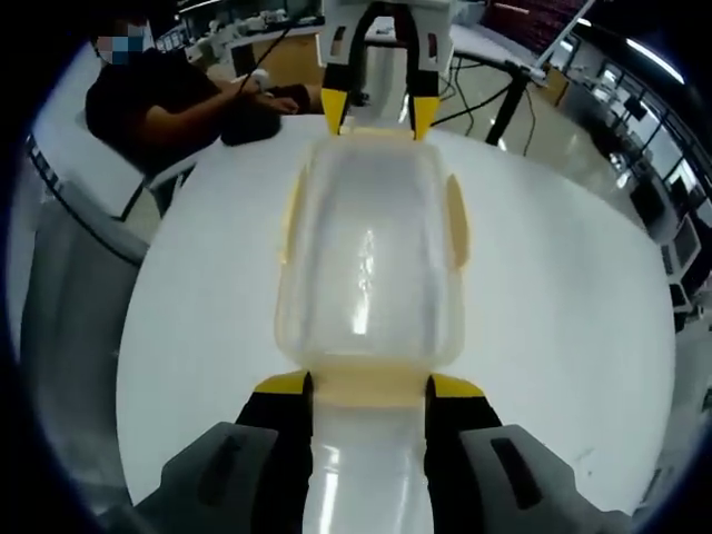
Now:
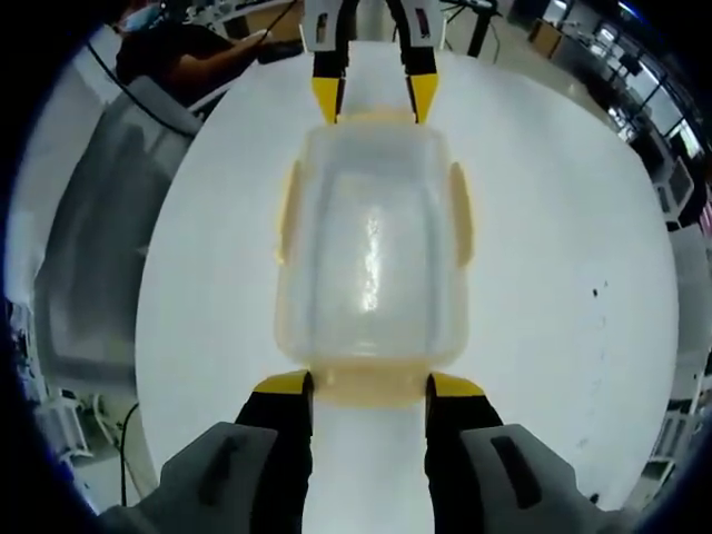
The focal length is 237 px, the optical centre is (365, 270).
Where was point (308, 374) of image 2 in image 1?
on the gripper
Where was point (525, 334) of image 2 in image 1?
out of view
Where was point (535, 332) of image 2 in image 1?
out of view
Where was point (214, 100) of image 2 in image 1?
[181, 176]
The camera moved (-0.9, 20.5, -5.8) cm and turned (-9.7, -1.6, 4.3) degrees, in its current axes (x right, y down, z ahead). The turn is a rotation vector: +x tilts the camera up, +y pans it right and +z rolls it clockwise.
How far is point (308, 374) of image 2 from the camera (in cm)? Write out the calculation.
Match in image 1: it moves with the camera, so can't triangulate
Depth by eye ~ 10.8 cm
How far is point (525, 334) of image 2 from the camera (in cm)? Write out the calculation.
Match in image 1: out of view, so can't triangulate
Depth by eye ~ 18.4 cm
